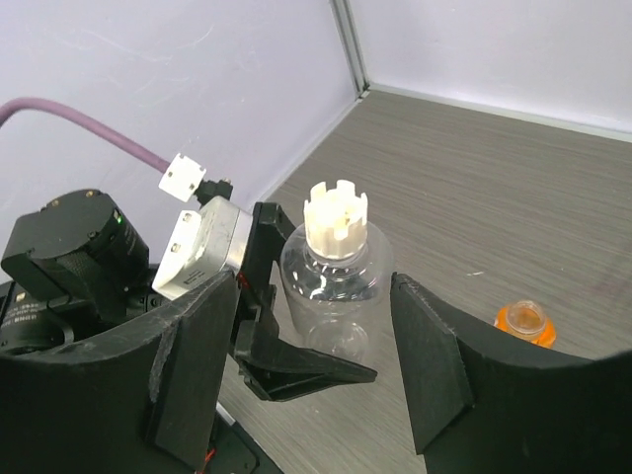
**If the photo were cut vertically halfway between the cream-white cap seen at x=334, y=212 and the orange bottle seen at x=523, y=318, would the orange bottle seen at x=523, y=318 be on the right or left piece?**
right

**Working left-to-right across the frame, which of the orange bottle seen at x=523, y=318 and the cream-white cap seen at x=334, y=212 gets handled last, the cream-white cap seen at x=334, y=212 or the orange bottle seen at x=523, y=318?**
the orange bottle

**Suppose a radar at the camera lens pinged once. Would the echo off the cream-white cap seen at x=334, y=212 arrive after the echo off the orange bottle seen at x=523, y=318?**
no

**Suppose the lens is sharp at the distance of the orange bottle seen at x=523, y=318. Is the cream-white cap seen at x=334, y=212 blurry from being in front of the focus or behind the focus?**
in front of the focus

